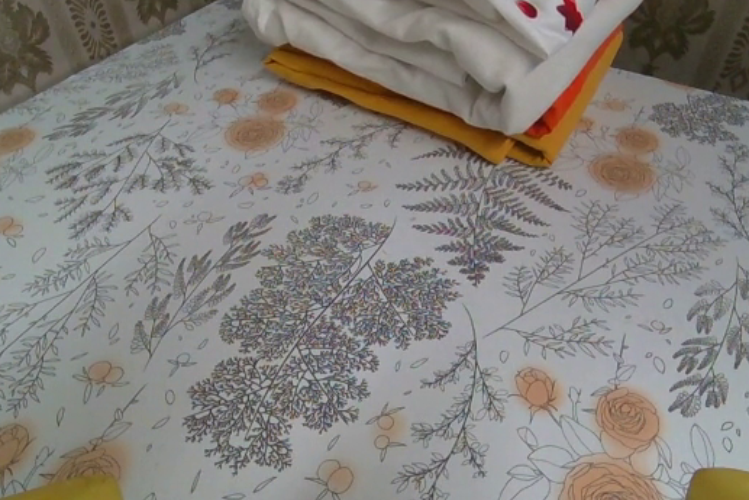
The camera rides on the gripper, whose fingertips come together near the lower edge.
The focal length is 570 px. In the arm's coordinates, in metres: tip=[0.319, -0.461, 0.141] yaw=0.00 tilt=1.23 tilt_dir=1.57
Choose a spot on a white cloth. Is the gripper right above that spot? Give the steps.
White cloth: at (436, 29)
Going straight down, the gripper lands: below the image
Error right in the image ~ 0.022 m
Error up in the image ~ 0.277 m
Image right, in the arm's axes = (cos(yaw), sin(yaw)) = (cos(0.00), sin(0.00)) = (1.000, 0.000)
Image up, in the arm's axes = (-sin(yaw), cos(yaw)) = (0.000, 1.000)
Move = error right * image right + error up * image up = 0.022 * (1.000, 0.000) + 0.277 * (0.000, 1.000) = (0.022, 0.277) m
New position = tip + move = (0.319, -0.461) + (0.022, 0.277) = (0.341, -0.184) m
Length of the move = sqrt(0.022**2 + 0.277**2) = 0.278 m
Lined up (within 0.02 m)? 0.278 >= 0.02, so no
